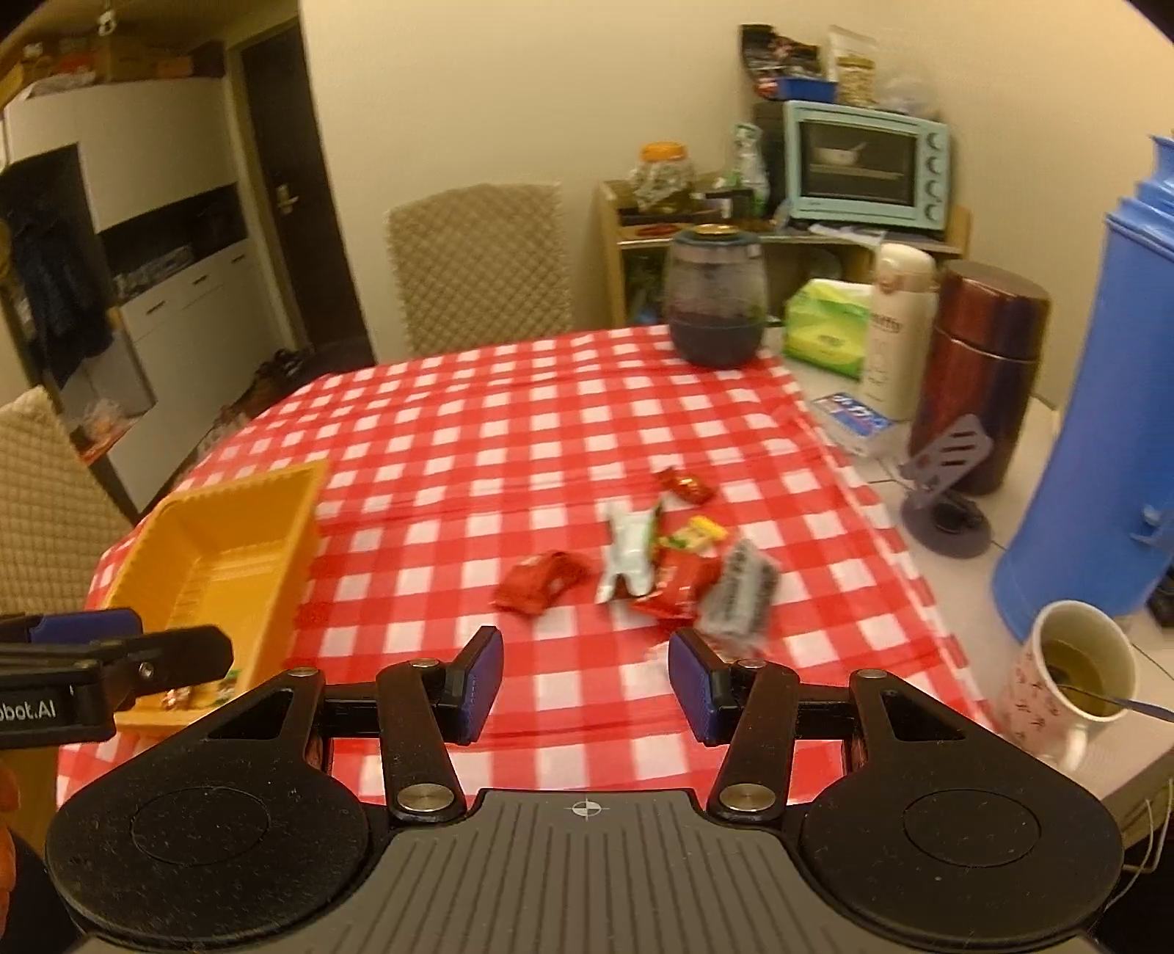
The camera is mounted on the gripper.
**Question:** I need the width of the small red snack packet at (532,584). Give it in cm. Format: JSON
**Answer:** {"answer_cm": 3.6}

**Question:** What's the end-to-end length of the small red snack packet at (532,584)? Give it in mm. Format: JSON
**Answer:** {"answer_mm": 63}

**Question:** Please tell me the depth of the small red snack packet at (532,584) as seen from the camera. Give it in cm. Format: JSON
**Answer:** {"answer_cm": 37.5}

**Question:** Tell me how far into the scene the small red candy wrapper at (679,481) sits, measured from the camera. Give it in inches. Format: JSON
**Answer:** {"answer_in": 17.8}

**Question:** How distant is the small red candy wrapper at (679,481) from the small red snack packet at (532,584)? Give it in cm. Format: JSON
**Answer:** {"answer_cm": 15.6}

